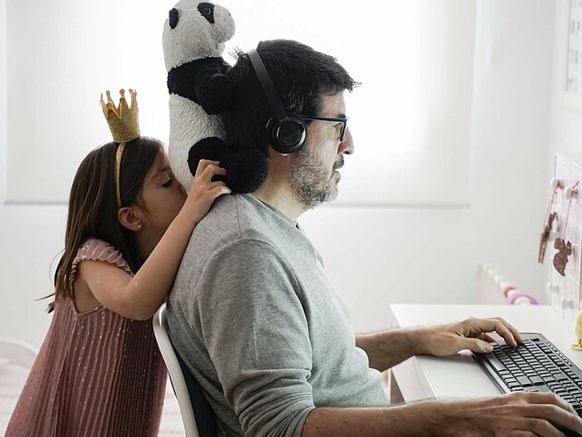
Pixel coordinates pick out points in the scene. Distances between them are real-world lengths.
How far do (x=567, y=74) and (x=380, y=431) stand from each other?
1852 millimetres

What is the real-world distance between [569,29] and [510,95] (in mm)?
403

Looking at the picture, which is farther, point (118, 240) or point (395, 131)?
point (395, 131)

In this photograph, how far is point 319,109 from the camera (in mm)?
1494

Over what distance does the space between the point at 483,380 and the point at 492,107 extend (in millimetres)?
1777

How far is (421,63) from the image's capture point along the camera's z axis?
3.04 meters

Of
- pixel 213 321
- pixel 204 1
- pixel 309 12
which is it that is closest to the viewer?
pixel 213 321

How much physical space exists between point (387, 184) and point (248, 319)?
1914 mm

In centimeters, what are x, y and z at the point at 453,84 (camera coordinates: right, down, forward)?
(58, -48, 304)

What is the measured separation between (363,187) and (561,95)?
0.75 m

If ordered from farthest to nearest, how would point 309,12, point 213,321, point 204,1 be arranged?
point 309,12 > point 204,1 > point 213,321

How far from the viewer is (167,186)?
5.58 feet

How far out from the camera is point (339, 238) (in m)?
3.21

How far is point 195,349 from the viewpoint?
4.45ft

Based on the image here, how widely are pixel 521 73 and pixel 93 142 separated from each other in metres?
1.57

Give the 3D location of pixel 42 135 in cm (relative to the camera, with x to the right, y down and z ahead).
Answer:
(-90, -30, 309)

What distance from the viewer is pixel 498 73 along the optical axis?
10.1 ft

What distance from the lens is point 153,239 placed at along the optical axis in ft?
5.68

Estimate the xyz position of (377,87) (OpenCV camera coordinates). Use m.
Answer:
(0.31, -0.47, 3.05)

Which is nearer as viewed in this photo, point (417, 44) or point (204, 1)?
point (204, 1)

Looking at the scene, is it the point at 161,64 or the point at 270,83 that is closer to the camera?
the point at 270,83

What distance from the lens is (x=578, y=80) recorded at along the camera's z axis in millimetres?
2620

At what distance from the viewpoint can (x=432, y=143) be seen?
3.07 m
